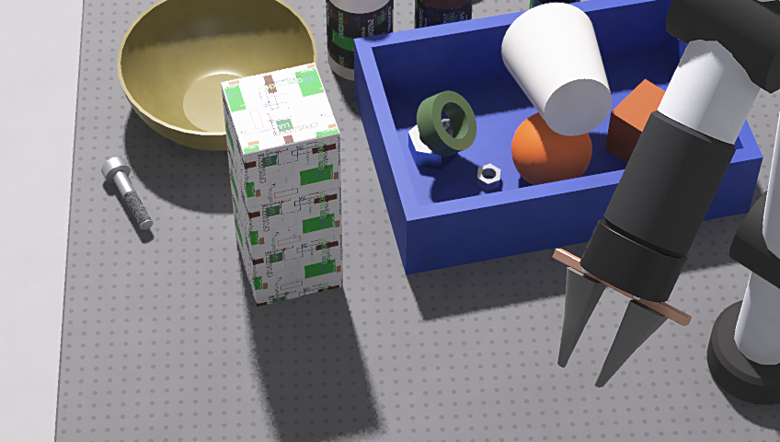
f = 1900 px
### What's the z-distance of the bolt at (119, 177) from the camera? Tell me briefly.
About 1.61 m from the camera.

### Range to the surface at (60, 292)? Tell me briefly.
Looks like 2.65 m.

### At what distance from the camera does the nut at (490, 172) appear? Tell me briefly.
About 1.63 m.

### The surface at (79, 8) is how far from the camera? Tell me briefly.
Around 2.97 m.

